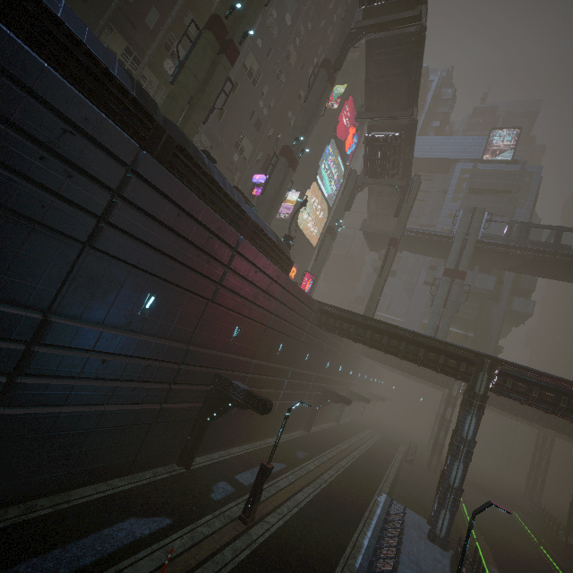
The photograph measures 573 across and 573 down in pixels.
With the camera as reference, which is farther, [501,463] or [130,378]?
[501,463]

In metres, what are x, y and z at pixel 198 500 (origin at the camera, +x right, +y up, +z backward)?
(-3.93, -9.52, -12.77)

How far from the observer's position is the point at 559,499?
55.6 m

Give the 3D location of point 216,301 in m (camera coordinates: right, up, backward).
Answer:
(-3.48, -0.73, -14.18)

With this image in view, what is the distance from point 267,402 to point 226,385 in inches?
102

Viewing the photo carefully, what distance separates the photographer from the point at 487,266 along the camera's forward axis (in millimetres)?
36406

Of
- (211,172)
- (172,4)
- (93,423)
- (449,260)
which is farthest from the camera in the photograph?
(449,260)

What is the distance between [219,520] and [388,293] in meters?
44.8

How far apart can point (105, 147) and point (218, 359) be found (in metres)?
10.8

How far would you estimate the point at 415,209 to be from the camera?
54844 millimetres

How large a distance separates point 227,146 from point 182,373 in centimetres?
2145

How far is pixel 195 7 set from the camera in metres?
21.0

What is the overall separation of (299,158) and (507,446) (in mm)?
70613

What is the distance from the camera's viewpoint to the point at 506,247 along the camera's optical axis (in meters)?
32.4

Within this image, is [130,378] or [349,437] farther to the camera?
[349,437]

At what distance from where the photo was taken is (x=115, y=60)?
29.9 feet

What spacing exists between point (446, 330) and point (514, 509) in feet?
87.4

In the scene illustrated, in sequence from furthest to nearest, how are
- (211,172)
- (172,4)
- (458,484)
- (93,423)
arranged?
(172,4) > (458,484) > (211,172) > (93,423)

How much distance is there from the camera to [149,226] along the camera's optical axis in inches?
406

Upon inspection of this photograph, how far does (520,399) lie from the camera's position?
60.5 feet

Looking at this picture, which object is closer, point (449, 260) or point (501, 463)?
point (449, 260)

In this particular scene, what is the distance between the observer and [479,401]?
19016 millimetres

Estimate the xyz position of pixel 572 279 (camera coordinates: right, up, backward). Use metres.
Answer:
(31.87, 0.75, -31.92)
